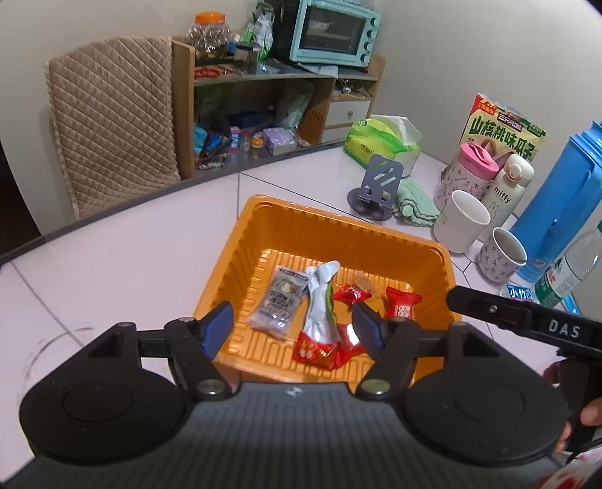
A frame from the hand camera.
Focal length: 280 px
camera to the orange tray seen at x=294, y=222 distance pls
The depth is 35.8cm.

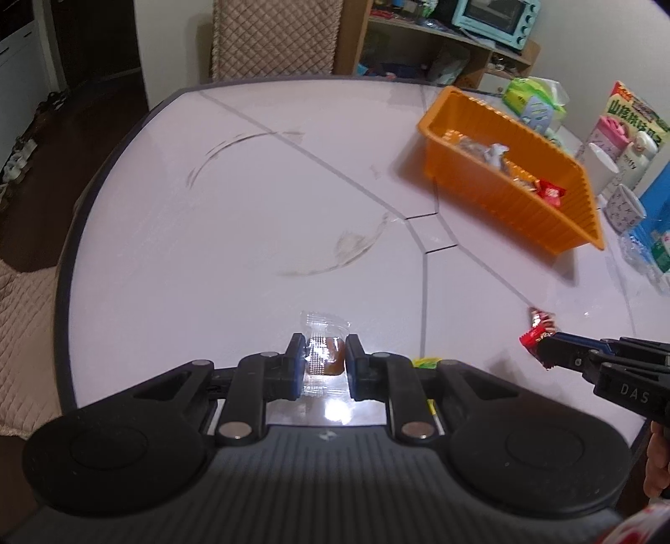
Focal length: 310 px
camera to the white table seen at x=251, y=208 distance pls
The depth is 30.2cm.

